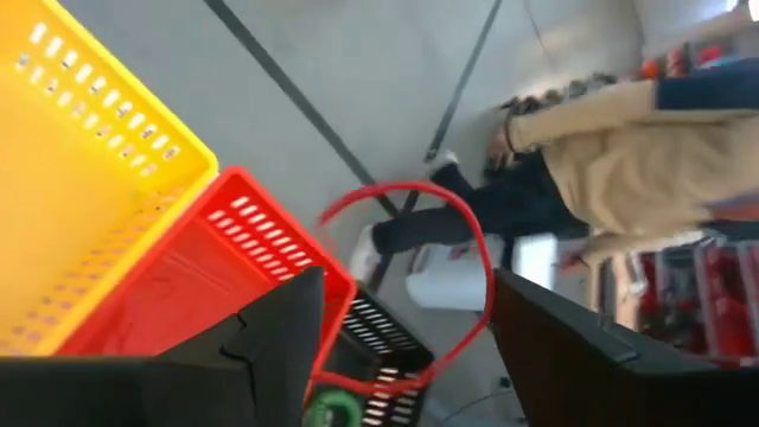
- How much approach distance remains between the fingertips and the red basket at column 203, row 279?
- 4.5 inches
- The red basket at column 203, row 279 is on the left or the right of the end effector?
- left
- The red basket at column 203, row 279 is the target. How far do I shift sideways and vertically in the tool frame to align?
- 4.7 inches left and 2.6 inches down
